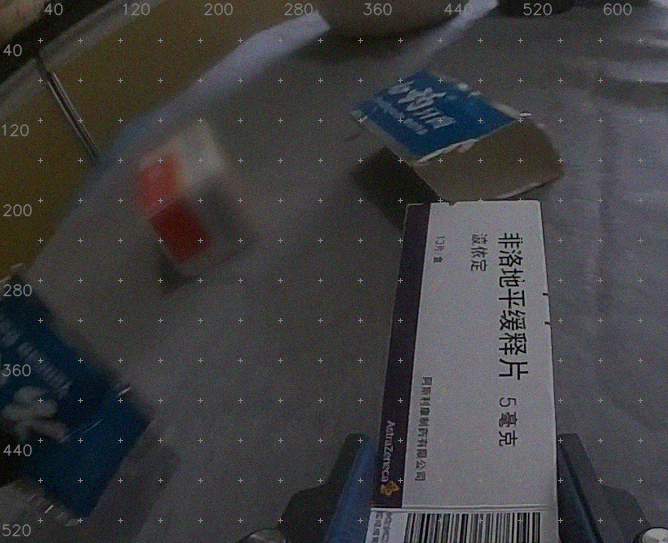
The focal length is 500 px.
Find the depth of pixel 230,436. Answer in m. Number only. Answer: 0.181
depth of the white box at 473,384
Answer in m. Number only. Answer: 0.118
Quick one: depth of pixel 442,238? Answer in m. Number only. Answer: 0.154
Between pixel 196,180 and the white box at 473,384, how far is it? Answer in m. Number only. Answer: 0.167
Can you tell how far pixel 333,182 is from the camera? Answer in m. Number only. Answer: 0.271
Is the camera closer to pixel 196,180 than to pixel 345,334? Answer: No
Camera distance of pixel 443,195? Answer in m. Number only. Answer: 0.205
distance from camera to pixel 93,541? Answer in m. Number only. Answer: 0.170
